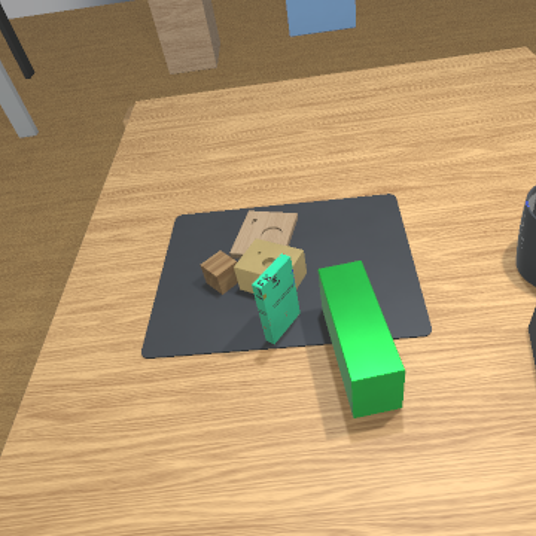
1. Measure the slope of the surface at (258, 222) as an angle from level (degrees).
0
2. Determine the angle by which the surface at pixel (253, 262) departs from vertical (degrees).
90
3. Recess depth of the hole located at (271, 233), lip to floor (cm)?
0.4
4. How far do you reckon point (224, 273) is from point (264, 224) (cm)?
12.0
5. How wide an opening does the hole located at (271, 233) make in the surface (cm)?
2.8
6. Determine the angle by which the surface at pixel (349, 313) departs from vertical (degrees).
90
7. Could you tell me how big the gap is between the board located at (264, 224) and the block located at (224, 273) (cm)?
2.0
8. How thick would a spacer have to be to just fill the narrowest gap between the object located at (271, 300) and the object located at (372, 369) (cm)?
2.6
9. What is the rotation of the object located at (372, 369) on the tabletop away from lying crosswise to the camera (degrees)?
82
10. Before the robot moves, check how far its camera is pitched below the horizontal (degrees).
44
